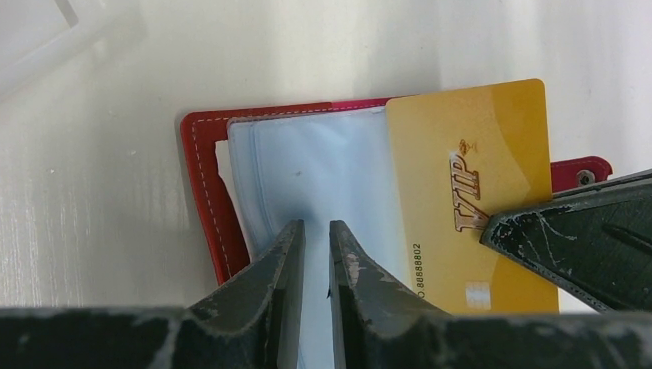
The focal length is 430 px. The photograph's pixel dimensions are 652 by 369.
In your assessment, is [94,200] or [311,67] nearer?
[94,200]

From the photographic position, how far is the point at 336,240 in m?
0.120

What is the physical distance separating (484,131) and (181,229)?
105mm

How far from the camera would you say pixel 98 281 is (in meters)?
0.121

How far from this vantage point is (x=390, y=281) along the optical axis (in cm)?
9.2

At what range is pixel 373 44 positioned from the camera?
6.99 inches

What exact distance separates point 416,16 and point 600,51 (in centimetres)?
17.0

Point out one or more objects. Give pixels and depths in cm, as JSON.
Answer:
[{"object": "yellow-orange credit card", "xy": [468, 184], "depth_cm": 15.4}, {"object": "red card holder", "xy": [201, 176], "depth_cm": 13.6}]

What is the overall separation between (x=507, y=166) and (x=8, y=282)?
0.152 metres

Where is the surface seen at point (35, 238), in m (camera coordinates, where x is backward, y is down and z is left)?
(-0.113, 0.014, 0.077)

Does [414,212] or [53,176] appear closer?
[53,176]

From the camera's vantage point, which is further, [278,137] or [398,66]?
[398,66]

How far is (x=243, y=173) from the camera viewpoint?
14.3 centimetres

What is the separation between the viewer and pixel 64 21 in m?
0.117

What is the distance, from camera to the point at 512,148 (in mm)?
145

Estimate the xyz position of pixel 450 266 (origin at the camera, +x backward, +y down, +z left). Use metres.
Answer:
(-0.162, 0.030, -0.046)

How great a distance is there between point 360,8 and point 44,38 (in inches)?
4.45

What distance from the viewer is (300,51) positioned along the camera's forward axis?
158 mm
